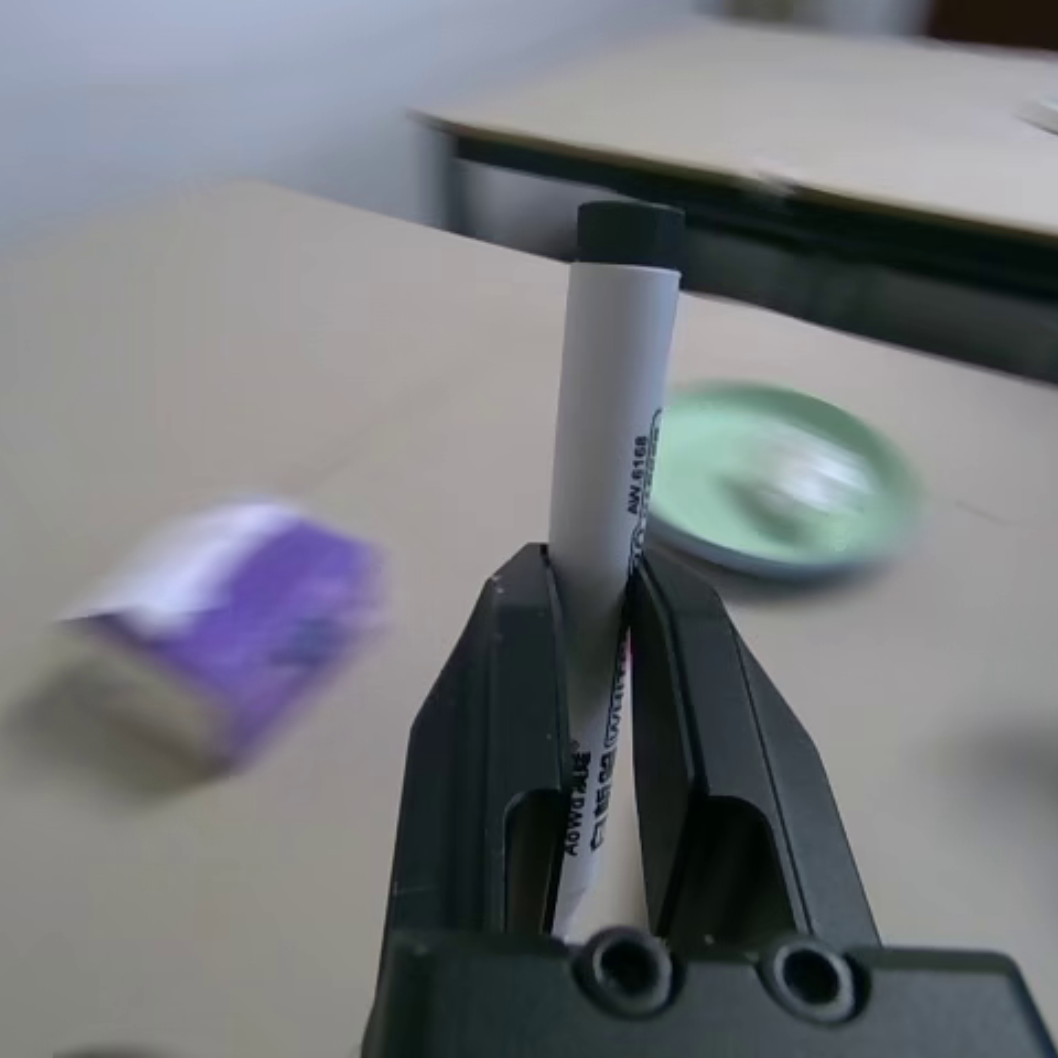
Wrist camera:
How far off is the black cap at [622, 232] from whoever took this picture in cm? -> Close to 10.3 centimetres.
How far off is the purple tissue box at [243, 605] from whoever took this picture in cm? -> It's about 42.1 centimetres away.
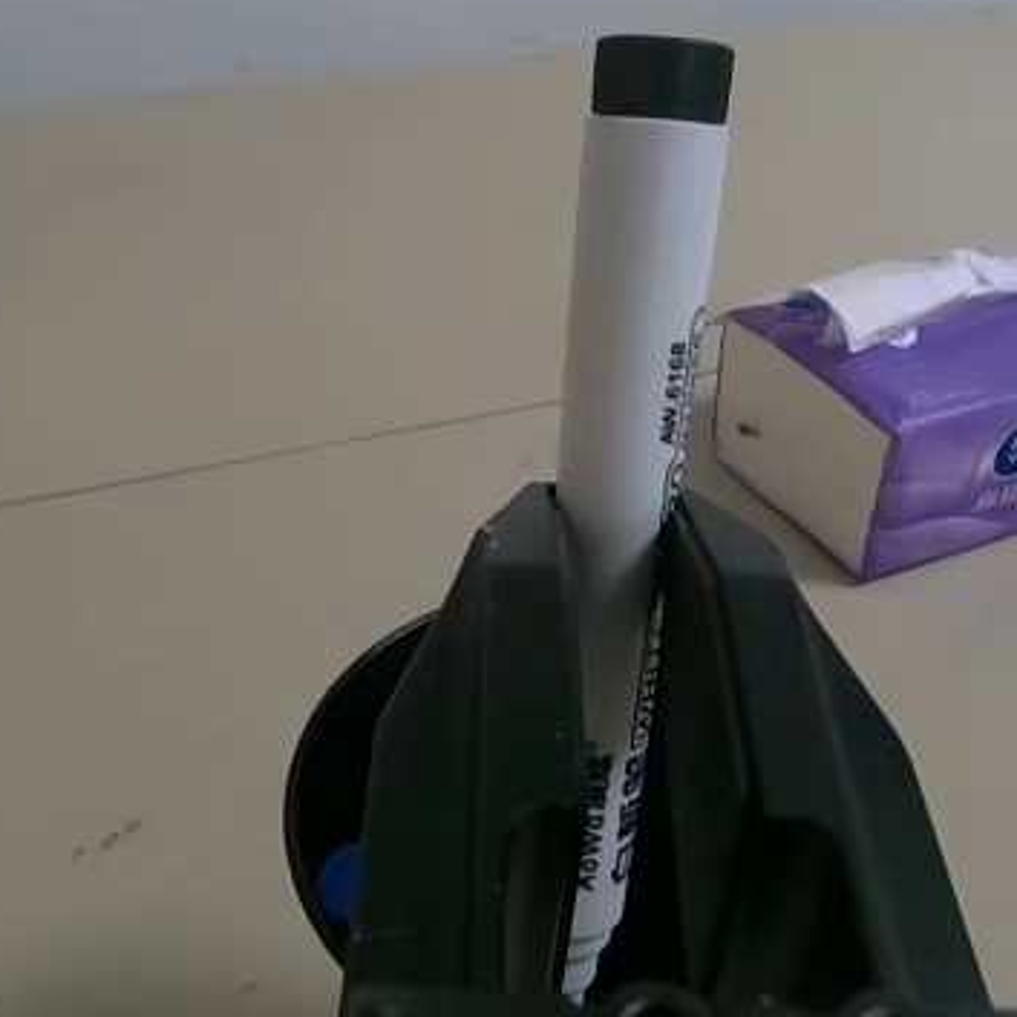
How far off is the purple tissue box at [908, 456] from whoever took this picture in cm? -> Close to 34.5 centimetres.
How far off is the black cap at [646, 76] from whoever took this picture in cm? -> It's about 10.5 centimetres away.
